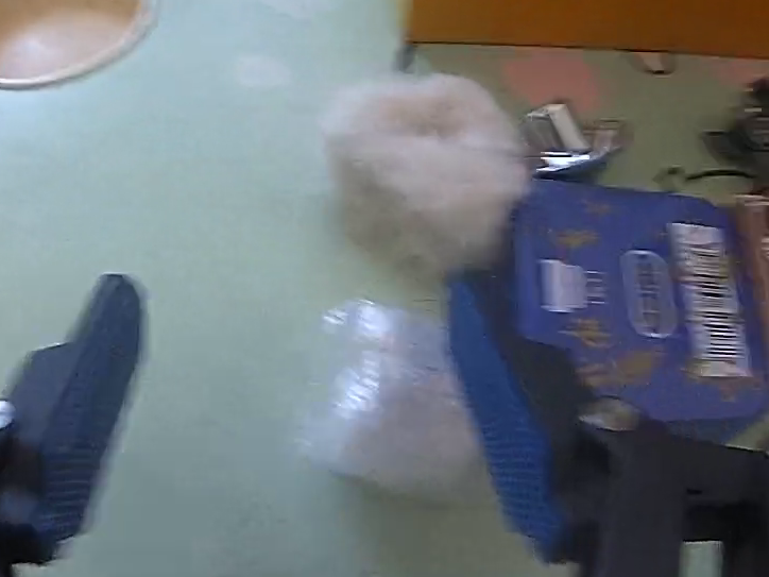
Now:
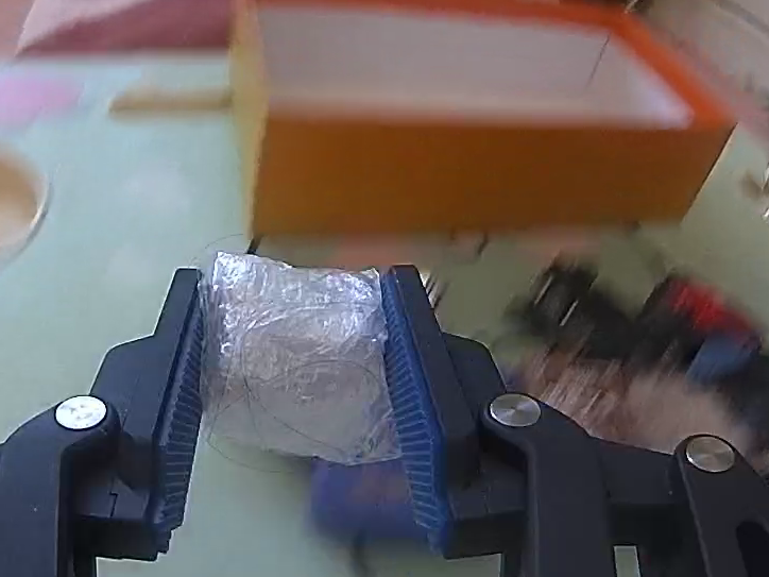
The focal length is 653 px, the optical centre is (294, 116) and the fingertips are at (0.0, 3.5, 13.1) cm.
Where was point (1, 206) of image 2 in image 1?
[102, 13]
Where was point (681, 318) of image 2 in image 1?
out of view
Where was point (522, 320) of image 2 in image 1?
[726, 143]
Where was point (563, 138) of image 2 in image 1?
out of view
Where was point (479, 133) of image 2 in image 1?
out of view
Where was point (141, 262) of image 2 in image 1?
[269, 66]
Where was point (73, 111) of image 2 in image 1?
out of view
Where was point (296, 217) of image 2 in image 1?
[461, 12]
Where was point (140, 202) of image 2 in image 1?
[266, 3]
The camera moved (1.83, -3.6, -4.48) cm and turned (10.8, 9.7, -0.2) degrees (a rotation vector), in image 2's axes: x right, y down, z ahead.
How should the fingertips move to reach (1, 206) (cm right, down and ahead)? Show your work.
Same point in image 1: (102, 13)
Lens distortion: too large to triangulate
Estimated depth ≈ 26.9 cm
Right of the camera ≈ -13.1 cm
Down from the camera ≈ 4.0 cm
From the fingertips = (right, down, depth) - fingertips = (-13.1, 4.0, 26.9) - (0.0, 3.5, 13.1) = (-13.1, 0.5, 13.8) cm
Is that point where the fingertips would close? no
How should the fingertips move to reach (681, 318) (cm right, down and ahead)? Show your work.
Same point in image 1: out of view, so can't triangulate
Estimated depth ≈ 22.9 cm
Right of the camera ≈ 16.2 cm
Down from the camera ≈ 8.4 cm
From the fingertips = (right, down, depth) - fingertips = (16.2, 8.4, 22.9) - (0.0, 3.5, 13.1) = (16.2, 4.9, 9.8) cm
Is that point where the fingertips would close? no
